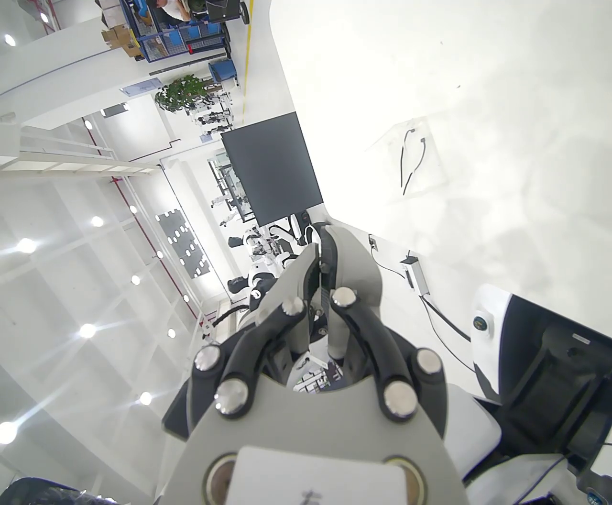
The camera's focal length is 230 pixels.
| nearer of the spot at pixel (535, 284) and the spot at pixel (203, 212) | the spot at pixel (535, 284) |
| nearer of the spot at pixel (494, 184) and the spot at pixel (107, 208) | the spot at pixel (494, 184) |
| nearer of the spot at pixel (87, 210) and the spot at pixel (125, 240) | the spot at pixel (87, 210) |
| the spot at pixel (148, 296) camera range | 4.96 meters |
